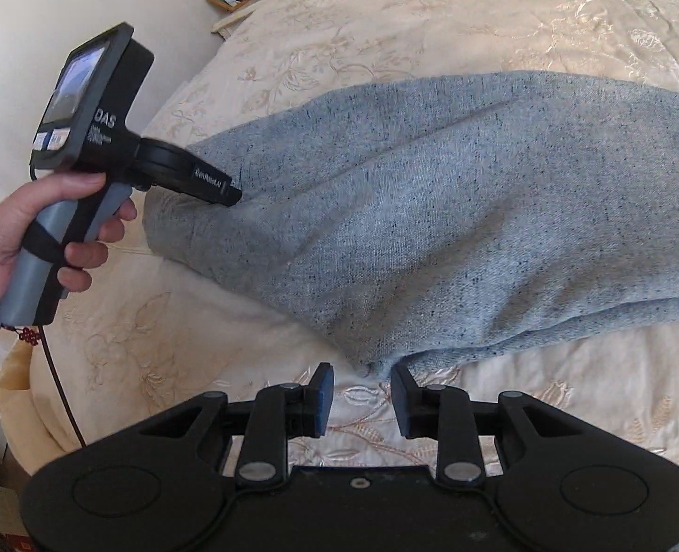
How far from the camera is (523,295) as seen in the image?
14.2cm

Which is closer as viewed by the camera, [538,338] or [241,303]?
[538,338]

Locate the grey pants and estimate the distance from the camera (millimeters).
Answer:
[446,204], 185 millimeters

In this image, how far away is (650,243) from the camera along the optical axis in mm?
126

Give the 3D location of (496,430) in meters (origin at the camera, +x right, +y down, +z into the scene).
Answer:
(0.042, 0.041, 0.079)

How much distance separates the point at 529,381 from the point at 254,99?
0.376 metres

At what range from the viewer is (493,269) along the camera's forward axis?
0.155 meters

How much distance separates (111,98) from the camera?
136mm

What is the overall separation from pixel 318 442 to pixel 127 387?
0.188m

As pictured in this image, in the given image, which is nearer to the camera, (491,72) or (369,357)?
(369,357)

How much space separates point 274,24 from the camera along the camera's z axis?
498 millimetres

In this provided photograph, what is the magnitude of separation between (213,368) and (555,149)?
24.8 centimetres

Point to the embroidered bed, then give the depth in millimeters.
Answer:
(446, 22), 283 millimeters

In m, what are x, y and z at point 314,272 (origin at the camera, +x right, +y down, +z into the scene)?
(-0.014, -0.002, 0.198)

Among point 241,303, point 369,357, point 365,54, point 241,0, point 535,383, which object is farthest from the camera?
point 241,0

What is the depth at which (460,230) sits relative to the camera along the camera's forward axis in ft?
0.579

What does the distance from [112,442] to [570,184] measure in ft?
0.735

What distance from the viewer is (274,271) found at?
210mm

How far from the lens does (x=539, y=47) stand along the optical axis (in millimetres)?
215
